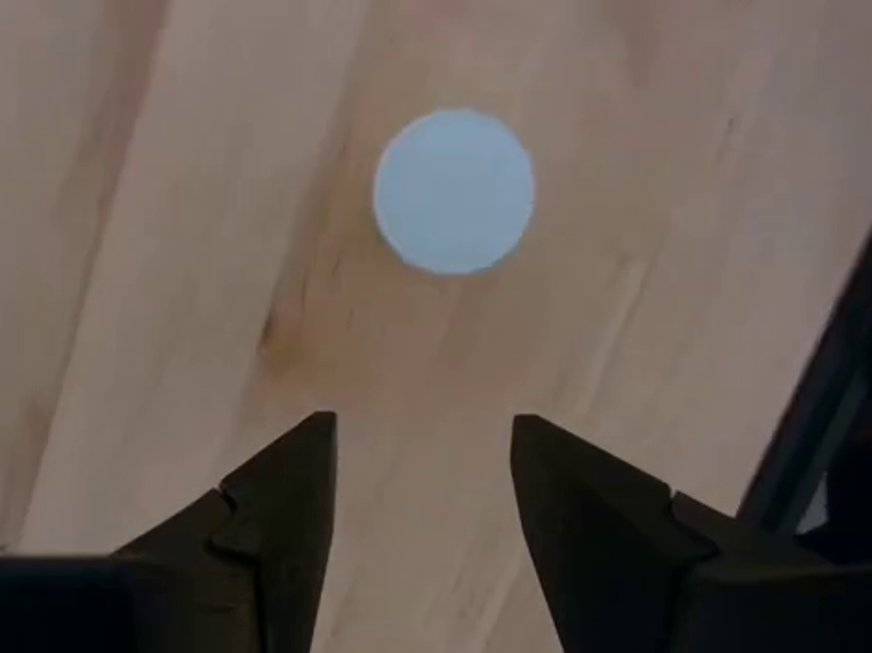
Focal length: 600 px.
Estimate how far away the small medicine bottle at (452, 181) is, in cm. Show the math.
Actual span ≈ 2.6 cm
Edge pixels: (448, 109), (458, 274)
Span in pixels = √((458 - 448)² + (274 - 109)²) = 165 px
Distance = focal length × actual span / span in pixels = 600 × 2.6 / 165 = 9.5 cm
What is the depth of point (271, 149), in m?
0.15
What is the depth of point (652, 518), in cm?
6.6
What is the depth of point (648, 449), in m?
0.18
